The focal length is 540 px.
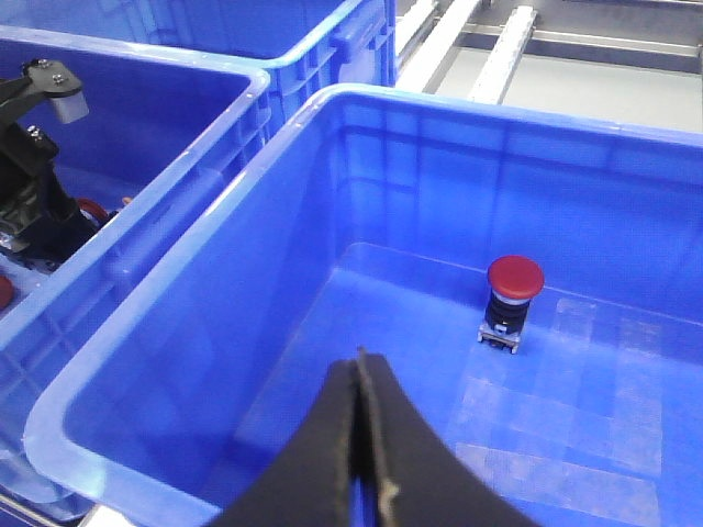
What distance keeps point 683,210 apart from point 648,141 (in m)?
0.060

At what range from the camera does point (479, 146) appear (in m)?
0.400

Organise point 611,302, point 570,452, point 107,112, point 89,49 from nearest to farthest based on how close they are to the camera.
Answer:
point 570,452, point 611,302, point 89,49, point 107,112

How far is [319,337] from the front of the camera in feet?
1.475

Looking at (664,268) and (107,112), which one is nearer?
(664,268)

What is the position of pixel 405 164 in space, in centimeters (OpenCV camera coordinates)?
(4.7, -7.1, 43.9)

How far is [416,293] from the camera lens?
0.475 meters

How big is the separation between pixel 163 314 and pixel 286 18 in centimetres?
59.3

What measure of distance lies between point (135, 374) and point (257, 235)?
0.121 meters

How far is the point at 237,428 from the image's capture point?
392 mm

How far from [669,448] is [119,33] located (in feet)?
2.733

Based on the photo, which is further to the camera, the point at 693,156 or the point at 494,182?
the point at 494,182

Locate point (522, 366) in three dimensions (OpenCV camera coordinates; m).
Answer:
(0.134, 0.089, 0.420)

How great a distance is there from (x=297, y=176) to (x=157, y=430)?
7.53 inches

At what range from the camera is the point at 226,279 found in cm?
33.3

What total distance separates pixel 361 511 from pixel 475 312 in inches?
14.56

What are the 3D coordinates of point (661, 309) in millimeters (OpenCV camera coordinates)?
(251, 46, 436)

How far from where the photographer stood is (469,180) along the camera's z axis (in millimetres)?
424

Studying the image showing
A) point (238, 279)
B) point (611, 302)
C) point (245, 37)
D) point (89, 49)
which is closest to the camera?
point (238, 279)

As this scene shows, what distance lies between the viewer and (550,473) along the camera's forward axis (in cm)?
36.3

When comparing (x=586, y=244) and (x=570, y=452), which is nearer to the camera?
(x=570, y=452)

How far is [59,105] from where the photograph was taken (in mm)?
379

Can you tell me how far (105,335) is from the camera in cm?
25.9
